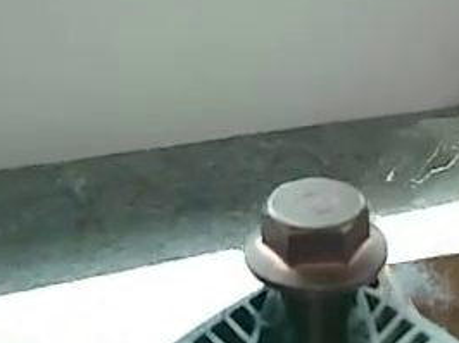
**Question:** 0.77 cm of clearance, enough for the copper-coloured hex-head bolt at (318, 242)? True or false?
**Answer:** False.

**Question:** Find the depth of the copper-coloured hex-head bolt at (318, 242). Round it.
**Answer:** The camera is 11 cm from the copper-coloured hex-head bolt at (318, 242).

